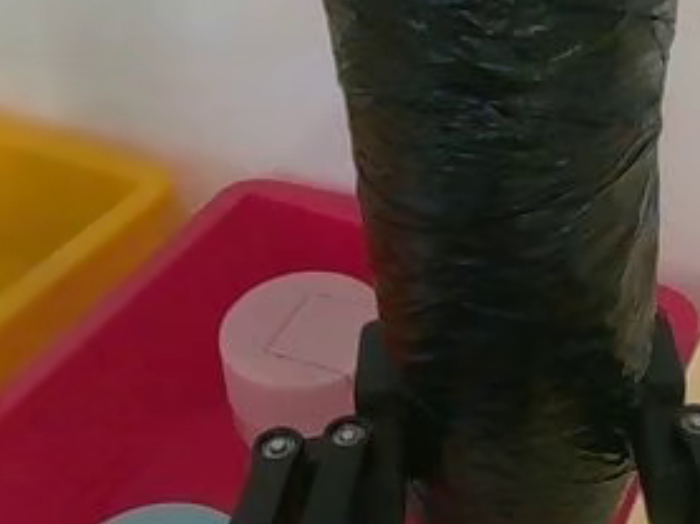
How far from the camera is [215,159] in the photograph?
0.40m

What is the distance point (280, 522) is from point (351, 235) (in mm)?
221

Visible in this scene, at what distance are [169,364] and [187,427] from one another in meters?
0.03

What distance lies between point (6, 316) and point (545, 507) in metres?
0.22

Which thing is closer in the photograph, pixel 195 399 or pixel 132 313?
pixel 132 313

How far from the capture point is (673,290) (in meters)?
0.32

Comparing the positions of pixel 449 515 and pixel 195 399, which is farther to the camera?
pixel 195 399

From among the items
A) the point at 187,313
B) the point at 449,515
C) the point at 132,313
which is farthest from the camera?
the point at 187,313

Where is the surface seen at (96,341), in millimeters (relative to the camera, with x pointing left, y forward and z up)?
(76, 320, -23)

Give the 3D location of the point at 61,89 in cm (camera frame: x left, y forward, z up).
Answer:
(11.8, 41.9, 7.2)

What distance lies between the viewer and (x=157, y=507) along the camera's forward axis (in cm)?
24.8

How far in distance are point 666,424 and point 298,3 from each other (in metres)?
0.23

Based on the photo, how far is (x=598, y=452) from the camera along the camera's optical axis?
0.504ft

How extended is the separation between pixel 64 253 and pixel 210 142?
75 millimetres

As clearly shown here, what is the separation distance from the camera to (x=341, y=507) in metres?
0.14

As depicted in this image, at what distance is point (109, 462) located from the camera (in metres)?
0.34

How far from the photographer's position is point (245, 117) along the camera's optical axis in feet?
1.25

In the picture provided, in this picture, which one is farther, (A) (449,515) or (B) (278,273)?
(B) (278,273)

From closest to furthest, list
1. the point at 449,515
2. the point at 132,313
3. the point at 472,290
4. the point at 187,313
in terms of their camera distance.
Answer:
the point at 472,290
the point at 449,515
the point at 132,313
the point at 187,313

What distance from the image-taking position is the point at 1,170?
1.384 ft

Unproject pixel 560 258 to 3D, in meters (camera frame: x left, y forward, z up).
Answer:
(-0.028, 0.131, 0.001)

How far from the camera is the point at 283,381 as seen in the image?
280 millimetres

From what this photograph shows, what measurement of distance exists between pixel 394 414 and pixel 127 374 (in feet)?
0.65
